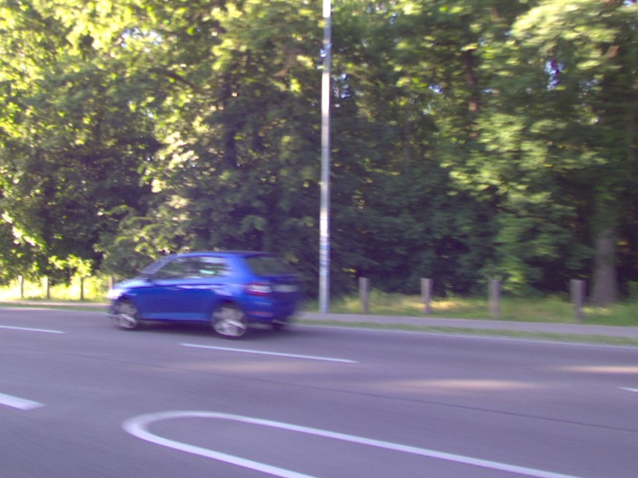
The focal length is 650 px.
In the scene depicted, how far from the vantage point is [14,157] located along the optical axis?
2537 cm

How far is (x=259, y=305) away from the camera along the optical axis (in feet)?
34.2

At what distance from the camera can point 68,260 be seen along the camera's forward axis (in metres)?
26.4

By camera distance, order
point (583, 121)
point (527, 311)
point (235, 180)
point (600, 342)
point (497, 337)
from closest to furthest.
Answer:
point (600, 342) < point (497, 337) < point (527, 311) < point (583, 121) < point (235, 180)

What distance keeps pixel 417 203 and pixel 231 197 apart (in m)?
5.76

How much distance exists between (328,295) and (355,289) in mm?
723

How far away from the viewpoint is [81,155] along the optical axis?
2777 centimetres

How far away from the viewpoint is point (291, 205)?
19.2 m

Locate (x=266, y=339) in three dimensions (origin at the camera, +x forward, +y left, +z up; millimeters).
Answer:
(10439, 845, -1577)

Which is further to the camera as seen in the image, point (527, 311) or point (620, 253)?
point (620, 253)

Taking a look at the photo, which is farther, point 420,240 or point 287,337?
point 420,240

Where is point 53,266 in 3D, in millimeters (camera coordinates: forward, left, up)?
(26343, 11326, -1162)

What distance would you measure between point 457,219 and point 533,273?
9.51ft

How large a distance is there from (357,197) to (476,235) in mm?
4472

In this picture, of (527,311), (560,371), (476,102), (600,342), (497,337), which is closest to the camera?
(560,371)

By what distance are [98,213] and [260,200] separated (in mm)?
10540

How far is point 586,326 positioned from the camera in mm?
13248

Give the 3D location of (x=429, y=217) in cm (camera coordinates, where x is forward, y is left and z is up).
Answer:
(2054, -325, 62)

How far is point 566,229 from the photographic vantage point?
1866 centimetres

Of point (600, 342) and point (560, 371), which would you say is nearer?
point (560, 371)

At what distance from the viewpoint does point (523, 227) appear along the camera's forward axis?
60.2 feet

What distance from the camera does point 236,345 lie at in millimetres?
9768

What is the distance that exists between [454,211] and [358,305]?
1103cm
